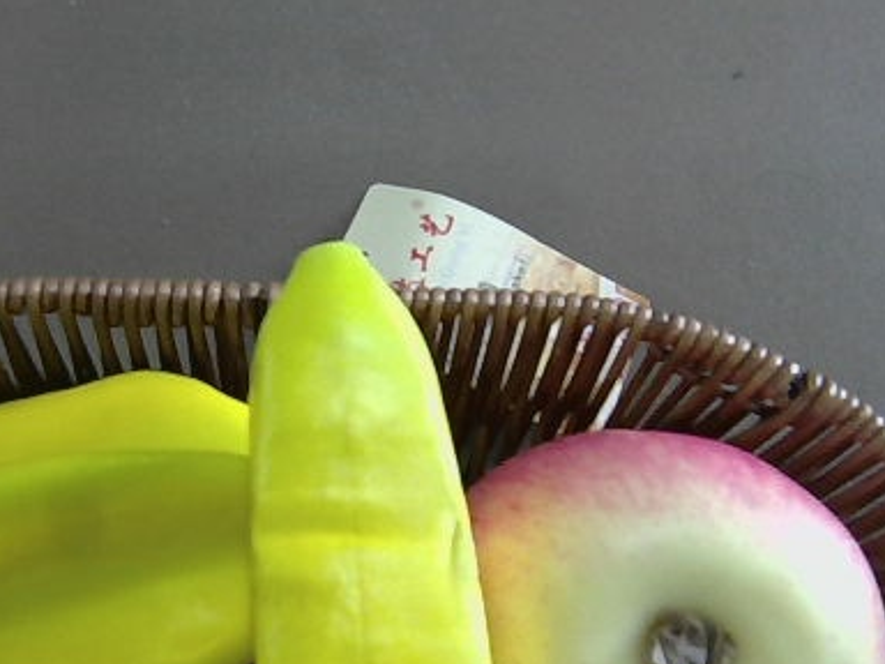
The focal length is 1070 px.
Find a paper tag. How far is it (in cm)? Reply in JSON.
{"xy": [425, 238], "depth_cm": 24.8}
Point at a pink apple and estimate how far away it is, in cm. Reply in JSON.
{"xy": [690, 623], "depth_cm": 16.5}
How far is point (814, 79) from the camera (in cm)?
26.1
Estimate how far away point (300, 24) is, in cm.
26.5
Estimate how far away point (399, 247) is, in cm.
24.7
